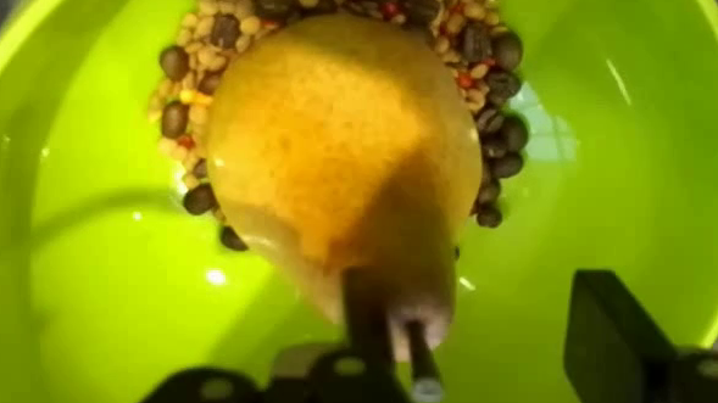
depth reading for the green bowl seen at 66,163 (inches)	9.4
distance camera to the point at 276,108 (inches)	7.9
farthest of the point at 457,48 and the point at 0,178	point at 457,48
